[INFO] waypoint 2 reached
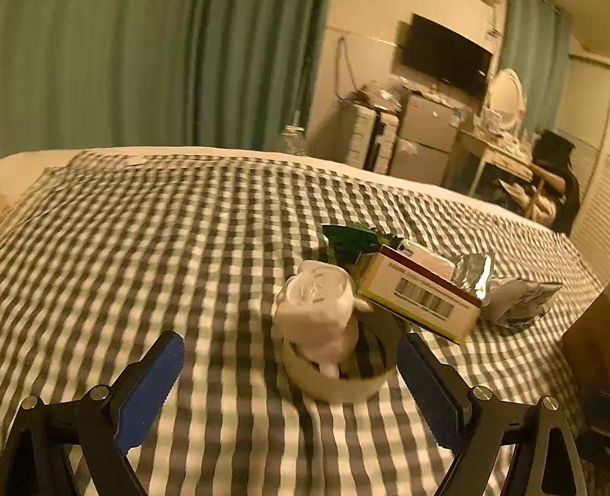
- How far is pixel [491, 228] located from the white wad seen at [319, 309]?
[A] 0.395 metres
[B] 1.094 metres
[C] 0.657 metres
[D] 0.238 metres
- A
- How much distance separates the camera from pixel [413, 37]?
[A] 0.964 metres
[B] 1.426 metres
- B
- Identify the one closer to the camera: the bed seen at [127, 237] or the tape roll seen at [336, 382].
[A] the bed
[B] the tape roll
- B
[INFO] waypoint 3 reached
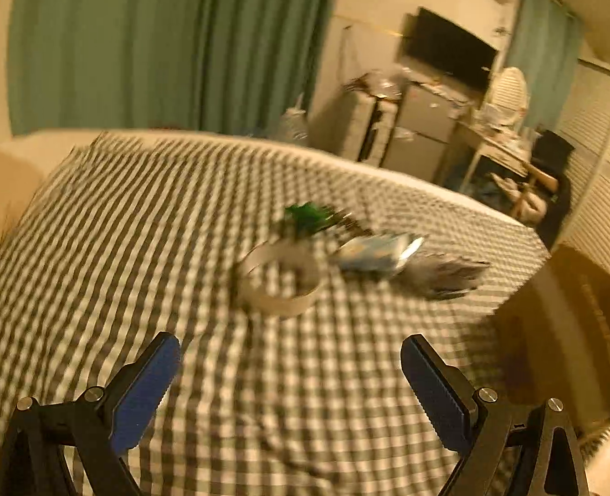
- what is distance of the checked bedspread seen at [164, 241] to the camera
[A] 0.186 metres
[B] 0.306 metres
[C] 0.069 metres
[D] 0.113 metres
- B
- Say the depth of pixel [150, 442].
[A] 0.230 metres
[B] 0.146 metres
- B
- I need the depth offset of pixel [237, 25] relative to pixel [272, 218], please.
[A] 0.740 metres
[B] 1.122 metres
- B
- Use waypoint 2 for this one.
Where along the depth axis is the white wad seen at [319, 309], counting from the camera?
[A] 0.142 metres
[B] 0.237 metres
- A
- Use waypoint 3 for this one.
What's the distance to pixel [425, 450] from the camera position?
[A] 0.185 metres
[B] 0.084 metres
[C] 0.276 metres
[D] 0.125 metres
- A
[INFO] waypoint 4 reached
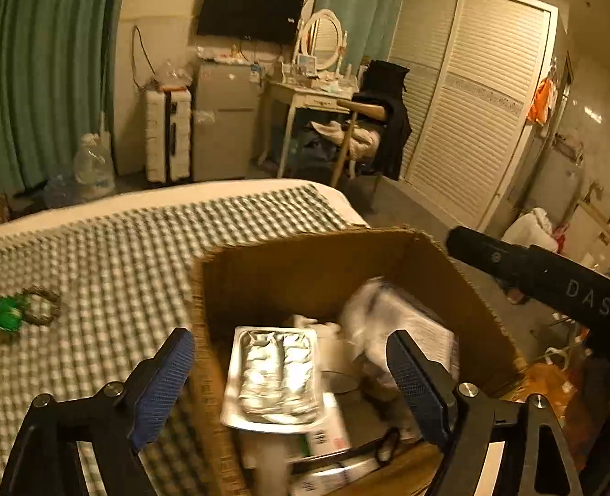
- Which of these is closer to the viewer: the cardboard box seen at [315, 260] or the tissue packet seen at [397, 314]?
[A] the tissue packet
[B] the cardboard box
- A
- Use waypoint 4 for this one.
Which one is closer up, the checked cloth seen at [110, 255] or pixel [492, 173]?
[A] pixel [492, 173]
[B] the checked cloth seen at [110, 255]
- B
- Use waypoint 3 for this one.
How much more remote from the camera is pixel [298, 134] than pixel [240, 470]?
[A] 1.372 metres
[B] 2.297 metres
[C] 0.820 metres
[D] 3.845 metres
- A
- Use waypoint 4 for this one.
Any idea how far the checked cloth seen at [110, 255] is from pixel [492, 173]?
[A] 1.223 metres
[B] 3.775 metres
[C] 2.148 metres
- C
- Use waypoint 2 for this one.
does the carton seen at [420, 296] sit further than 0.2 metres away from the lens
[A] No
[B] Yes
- A
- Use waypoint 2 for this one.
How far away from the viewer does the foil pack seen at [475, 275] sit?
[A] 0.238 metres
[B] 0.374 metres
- A
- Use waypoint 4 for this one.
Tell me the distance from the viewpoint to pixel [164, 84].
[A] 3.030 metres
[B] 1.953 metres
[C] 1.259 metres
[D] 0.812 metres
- C
